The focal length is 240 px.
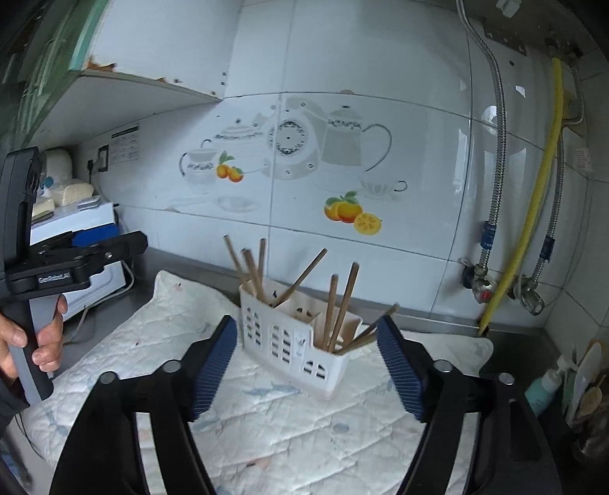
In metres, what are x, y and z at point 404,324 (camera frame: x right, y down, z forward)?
(0.183, 0.140, 0.399)

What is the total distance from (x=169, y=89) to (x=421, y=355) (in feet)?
1.459

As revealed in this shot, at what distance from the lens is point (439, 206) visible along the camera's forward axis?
1.143 ft

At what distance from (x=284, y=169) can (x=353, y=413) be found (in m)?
0.423

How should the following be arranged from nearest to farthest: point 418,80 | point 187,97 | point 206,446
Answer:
1. point 206,446
2. point 418,80
3. point 187,97

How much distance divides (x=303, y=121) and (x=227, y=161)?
0.548ft

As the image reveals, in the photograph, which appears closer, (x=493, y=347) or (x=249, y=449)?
(x=249, y=449)

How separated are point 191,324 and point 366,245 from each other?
1.301 feet

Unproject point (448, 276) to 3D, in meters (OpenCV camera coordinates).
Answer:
(0.258, 0.050, 0.375)

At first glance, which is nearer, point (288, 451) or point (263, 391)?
point (288, 451)

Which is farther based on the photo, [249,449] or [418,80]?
[418,80]

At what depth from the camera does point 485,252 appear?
311mm

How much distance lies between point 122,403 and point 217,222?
0.456 m

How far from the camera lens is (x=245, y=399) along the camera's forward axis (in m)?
0.317

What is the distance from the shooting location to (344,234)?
41.1 cm

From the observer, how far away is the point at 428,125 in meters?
0.314

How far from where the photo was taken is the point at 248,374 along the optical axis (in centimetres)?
37.1

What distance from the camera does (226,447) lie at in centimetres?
23.0

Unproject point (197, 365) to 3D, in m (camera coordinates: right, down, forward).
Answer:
(-0.040, 0.043, 0.075)

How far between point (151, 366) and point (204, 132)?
0.468 metres

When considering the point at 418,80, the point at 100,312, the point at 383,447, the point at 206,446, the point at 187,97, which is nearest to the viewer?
the point at 206,446

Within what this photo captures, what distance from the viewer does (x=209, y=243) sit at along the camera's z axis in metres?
0.503

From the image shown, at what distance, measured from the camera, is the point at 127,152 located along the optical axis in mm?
506
